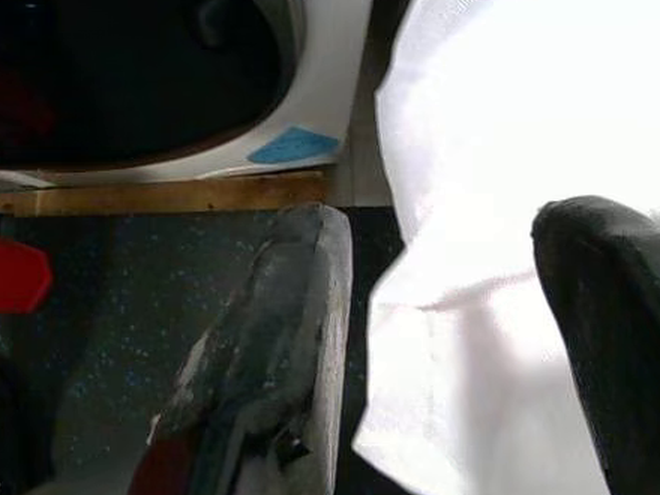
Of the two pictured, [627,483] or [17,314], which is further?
[17,314]

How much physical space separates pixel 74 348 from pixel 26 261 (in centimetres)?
10.5

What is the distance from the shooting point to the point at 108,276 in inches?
26.62

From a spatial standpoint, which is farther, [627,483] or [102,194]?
[102,194]

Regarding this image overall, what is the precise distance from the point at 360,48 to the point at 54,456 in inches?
20.38

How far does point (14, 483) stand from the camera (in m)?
0.613

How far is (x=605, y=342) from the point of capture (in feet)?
0.249

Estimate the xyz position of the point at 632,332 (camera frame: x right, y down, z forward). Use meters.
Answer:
(0.035, 0.010, 0.069)

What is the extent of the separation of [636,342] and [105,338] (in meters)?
0.662

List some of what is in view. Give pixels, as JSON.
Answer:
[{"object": "white cloth", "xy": [618, 51]}]

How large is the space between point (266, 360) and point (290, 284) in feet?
0.037

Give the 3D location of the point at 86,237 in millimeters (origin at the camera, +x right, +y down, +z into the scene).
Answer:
(-272, -12, 686)

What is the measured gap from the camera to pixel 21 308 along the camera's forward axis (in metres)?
0.654

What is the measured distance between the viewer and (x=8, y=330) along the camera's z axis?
0.670m

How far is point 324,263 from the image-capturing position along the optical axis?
0.242ft

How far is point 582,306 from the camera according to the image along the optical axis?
0.083 metres

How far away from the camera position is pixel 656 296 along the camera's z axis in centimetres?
6.6
